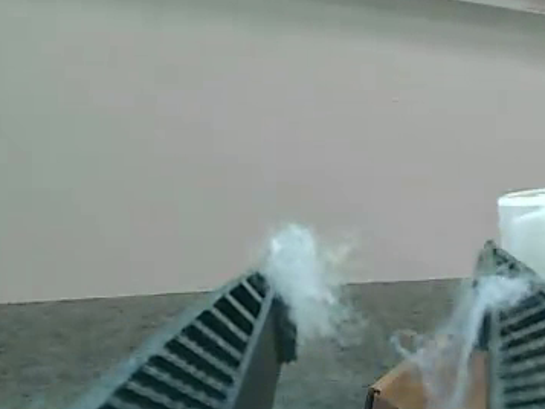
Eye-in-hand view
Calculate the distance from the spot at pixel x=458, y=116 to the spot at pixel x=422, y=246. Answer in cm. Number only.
11.3
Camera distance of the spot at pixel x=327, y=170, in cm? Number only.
52.0
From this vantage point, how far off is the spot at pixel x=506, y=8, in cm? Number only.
52.6
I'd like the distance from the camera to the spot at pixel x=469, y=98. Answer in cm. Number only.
54.5
